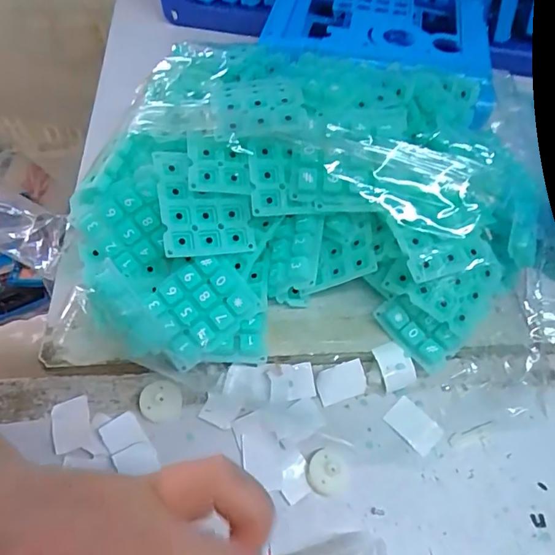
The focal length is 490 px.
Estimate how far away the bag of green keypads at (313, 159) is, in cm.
30.4
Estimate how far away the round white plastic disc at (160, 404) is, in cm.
28.0
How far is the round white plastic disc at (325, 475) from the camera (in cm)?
26.3
